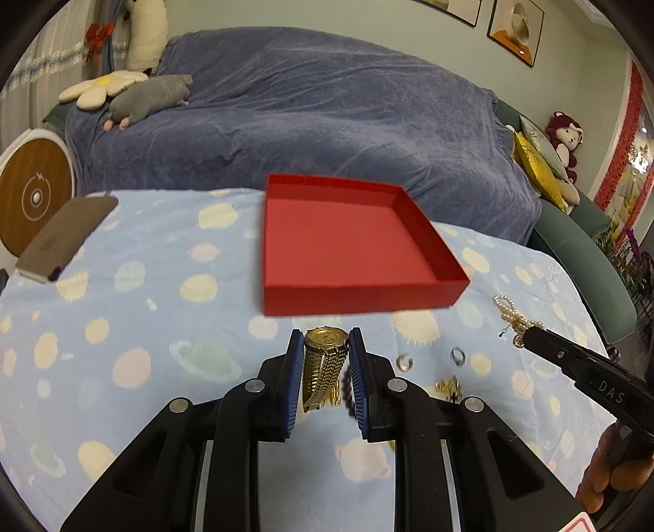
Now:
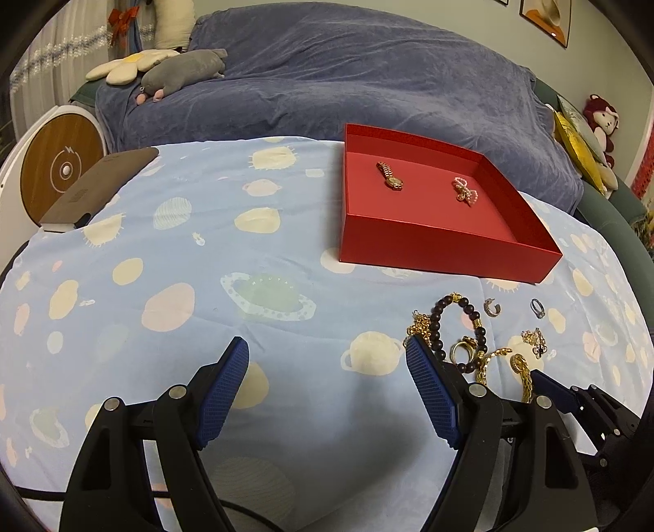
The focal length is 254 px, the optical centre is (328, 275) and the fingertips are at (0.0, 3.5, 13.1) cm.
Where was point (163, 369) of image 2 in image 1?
[132, 417]
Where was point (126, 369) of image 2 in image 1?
[103, 416]
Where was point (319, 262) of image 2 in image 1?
[247, 328]
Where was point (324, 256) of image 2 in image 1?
[251, 323]
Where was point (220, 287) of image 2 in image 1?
[169, 353]
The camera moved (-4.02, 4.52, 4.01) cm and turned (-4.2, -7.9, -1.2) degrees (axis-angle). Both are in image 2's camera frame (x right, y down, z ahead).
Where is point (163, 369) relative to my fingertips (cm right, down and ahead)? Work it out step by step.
Match in image 1: (132, 417)
Lens distortion: too large to triangulate
Depth ≈ 13.4 cm
Right of the camera ≈ -11.0 cm
Down from the camera ≈ 6.3 cm
Offset = (right, down, depth) - fingertips = (-11.0, 6.3, 13.4) - (0.0, 3.5, 13.1) = (-11.0, 2.8, 0.3) cm
Between the fingers? no
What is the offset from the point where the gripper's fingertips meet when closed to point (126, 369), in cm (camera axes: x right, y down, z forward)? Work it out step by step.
Match in image 1: (103, 416)
Lens distortion: too large to triangulate
Depth ≈ 12.6 cm
Right of the camera ≈ -14.1 cm
Down from the camera ≈ 6.6 cm
Offset = (right, down, depth) - fingertips = (-14.1, 6.6, 12.6) - (0.0, 3.5, 13.1) = (-14.1, 3.1, -0.5) cm
Between the fingers? no
